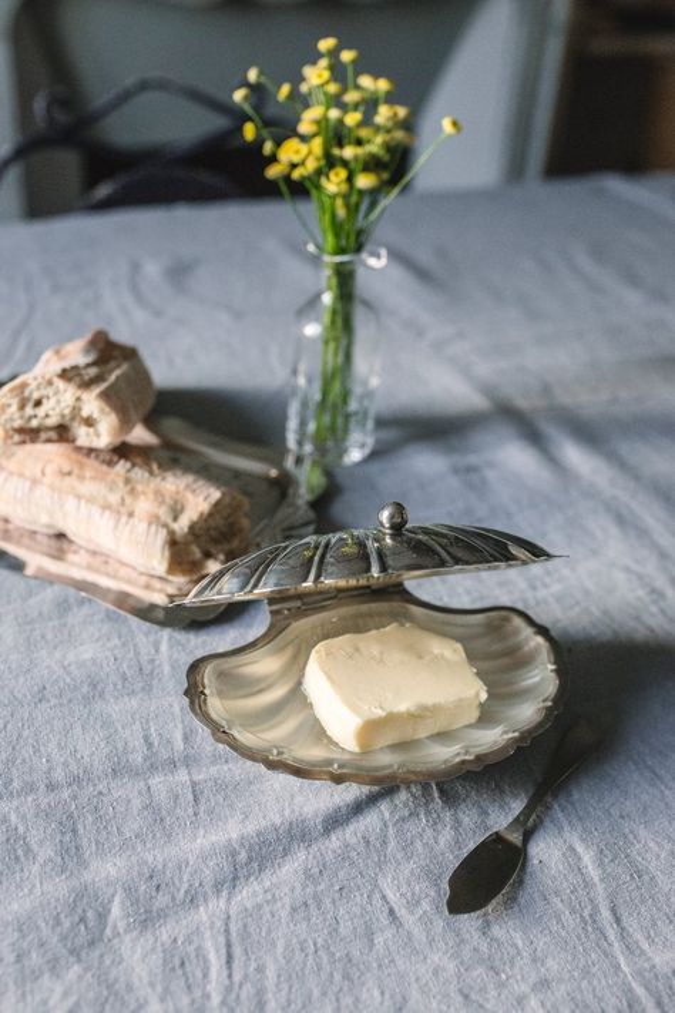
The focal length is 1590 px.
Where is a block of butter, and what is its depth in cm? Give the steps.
Location: (390, 686)
Opposite edges: (302, 687), (482, 684)
Size in the image = sqrt((482 - 302)^2 + (687 - 684)^2) = 180 px
True size: about 6.9 cm
Depth = focal length * true size / size in the image = 1590 * 6.9 / 180 = 61.0 cm
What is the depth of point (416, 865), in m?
0.582
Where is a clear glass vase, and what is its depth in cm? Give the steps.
Location: (335, 369)
Opposite edges: (312, 497), (352, 255)
Size in the image = sqrt((352 - 312)^2 + (497 - 255)^2) = 245 px
True size: about 13.2 cm
Depth = focal length * true size / size in the image = 1590 * 13.2 / 245 = 85.7 cm
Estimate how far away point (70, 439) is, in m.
0.737
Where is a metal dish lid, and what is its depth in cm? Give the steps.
Location: (363, 560)
Opposite edges: (178, 603), (540, 546)
Size in the image = sqrt((540 - 178)^2 + (603 - 546)^2) = 366 px
True size: about 13.7 cm
Depth = focal length * true size / size in the image = 1590 * 13.7 / 366 = 59.5 cm
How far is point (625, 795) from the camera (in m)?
0.619
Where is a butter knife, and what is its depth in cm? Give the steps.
Location: (513, 835)
Opposite edges: (454, 913), (591, 725)
Size in the image = sqrt((591 - 454)^2 + (913 - 725)^2) = 233 px
True size: about 8.5 cm
Depth = focal length * true size / size in the image = 1590 * 8.5 / 233 = 58.0 cm
